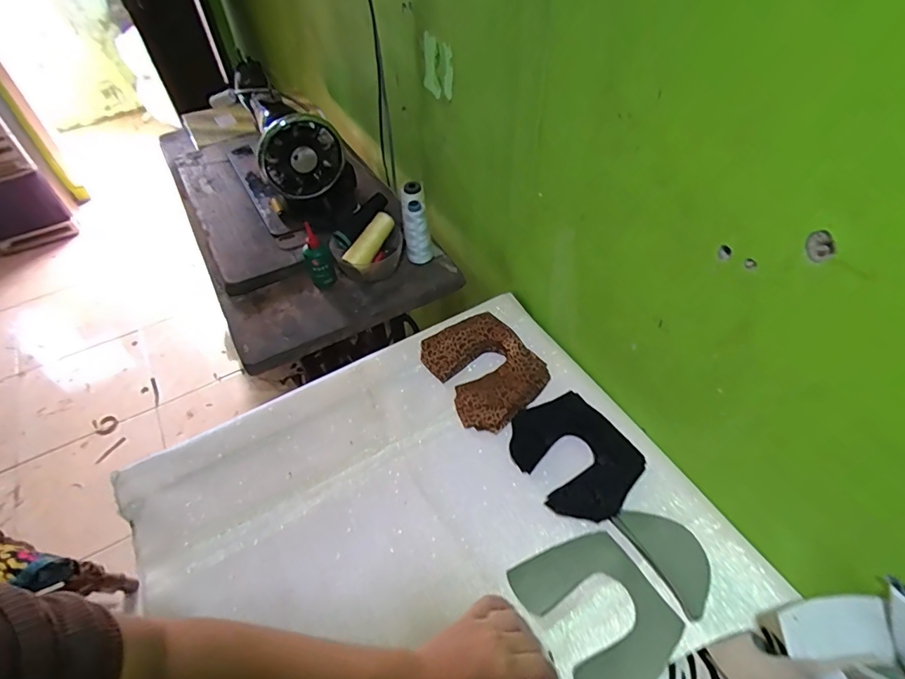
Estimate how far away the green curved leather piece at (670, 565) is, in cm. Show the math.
Opposite edges: (621, 510), (702, 615)
True span ≈ 14.4 cm
Span in the image = √((702 − 621)² + (615 − 510)²) = 133 px
Focal length ≈ 480 px
Distance = focal length × true span ÷ span in the image = 480 × 14.4 ÷ 133 = 52.0 cm
